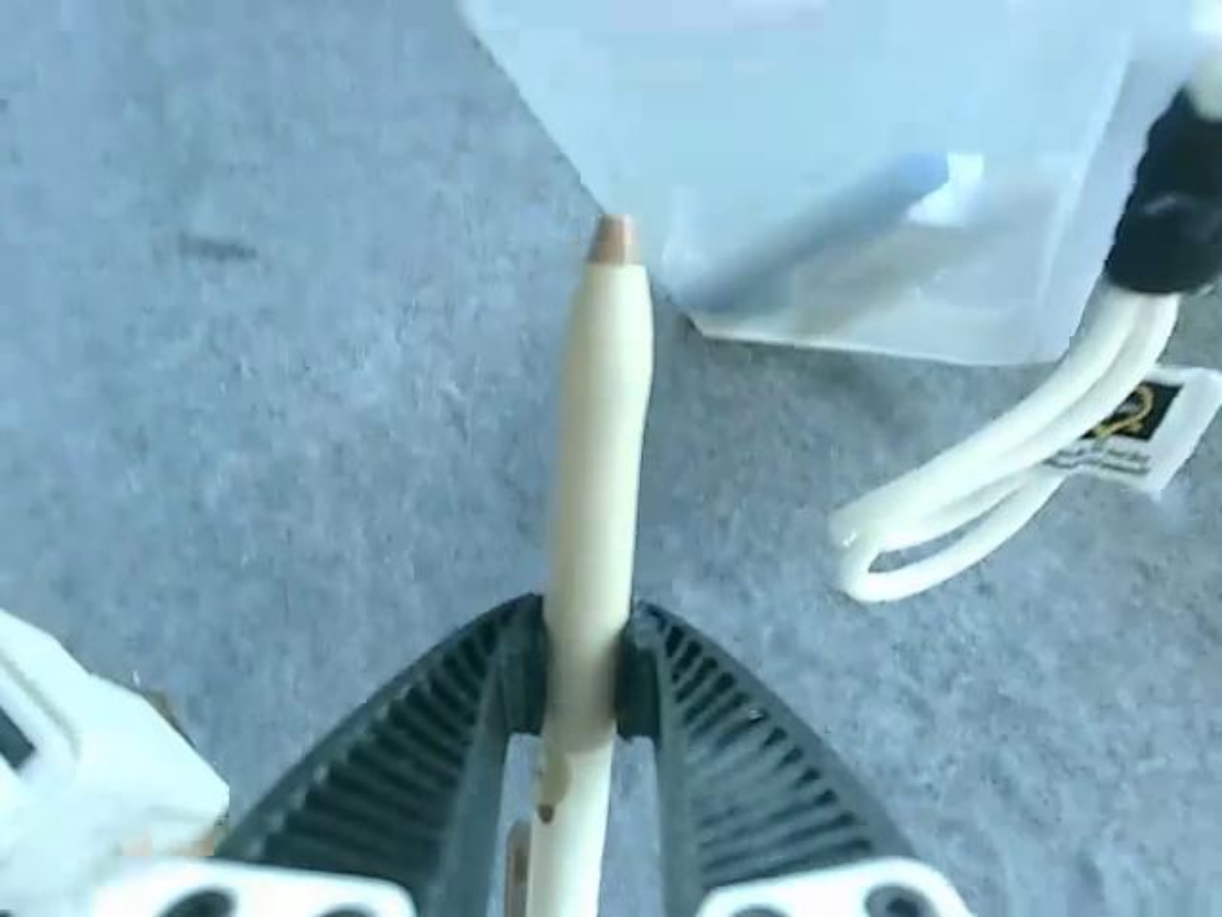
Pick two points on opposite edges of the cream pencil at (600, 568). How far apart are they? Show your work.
Physical span: about 1.1 cm
Edges: (552, 564), (632, 572)
Span in pixels = sqrt((632 - 552)^2 + (572 - 564)^2) = 80 px
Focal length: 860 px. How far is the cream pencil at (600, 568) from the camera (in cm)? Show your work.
Depth = focal length * physical span / span in pixels = 860 * 1.1 / 80 = 11.8 cm
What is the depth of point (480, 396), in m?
0.304
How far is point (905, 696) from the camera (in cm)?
26.3
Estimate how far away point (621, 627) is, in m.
0.118
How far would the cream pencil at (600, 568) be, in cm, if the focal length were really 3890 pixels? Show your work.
Depth = focal length * physical span / span in pixels = 3890 * 1.1 / 80 = 53.5 cm
